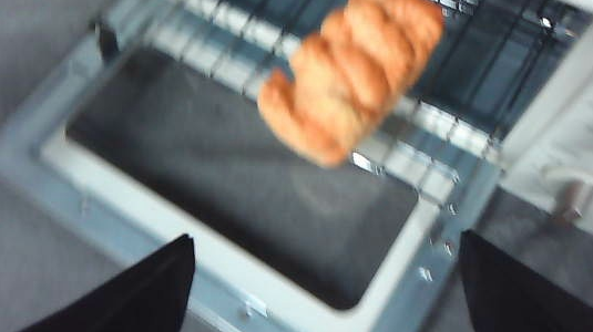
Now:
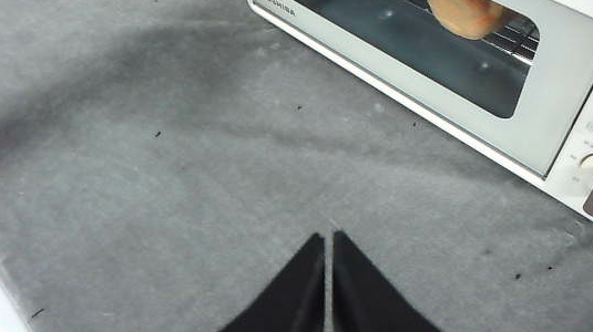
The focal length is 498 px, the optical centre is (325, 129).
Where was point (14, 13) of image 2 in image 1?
out of view
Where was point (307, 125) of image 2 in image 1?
[234, 131]
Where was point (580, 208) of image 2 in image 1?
[542, 204]
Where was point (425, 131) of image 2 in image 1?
hidden
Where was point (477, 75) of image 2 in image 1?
hidden
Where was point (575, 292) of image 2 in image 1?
hidden
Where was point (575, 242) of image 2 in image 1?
[537, 230]
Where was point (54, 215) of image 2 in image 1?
out of view
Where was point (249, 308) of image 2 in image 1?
on the gripper
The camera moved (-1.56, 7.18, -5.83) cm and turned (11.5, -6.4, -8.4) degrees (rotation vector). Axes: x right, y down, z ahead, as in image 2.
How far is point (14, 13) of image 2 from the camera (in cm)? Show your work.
Match in image 1: out of view, so can't triangulate
Depth ≈ 54.5 cm
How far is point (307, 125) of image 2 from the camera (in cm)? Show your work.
Match in image 1: (234, 131)
Lens distortion: small
With the camera's turn undone = (234, 131) rotated by (-11.5, 6.4, 8.4) degrees = (283, 222)
Disparity in y = 222 - 125 = 97 px
Pixels from centre = 222 - 129 = 93 px
Depth = (focal length × move down - pixels from centre × move ahead) / disparity = (498 × 7.18 - 93 × (-5.83)) / 97 = (3575.64 - (-542.19)) / 97 = 4117.83 / 97 = 42.5 cm
